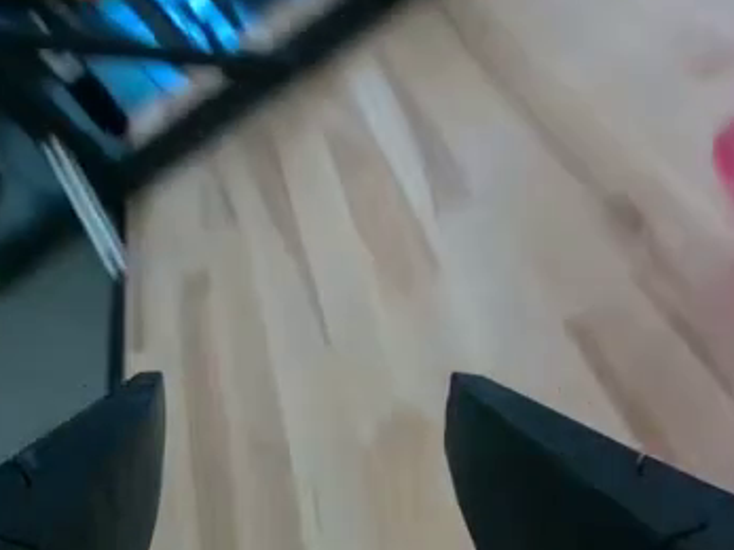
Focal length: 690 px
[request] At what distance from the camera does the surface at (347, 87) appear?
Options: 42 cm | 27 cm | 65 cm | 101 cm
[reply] 65 cm
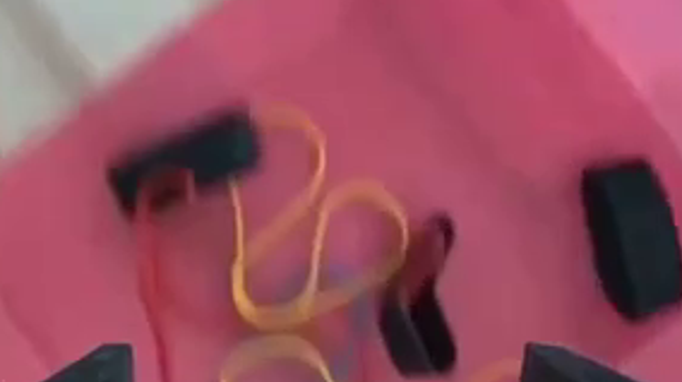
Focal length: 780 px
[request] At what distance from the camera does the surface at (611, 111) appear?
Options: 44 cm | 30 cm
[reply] 30 cm
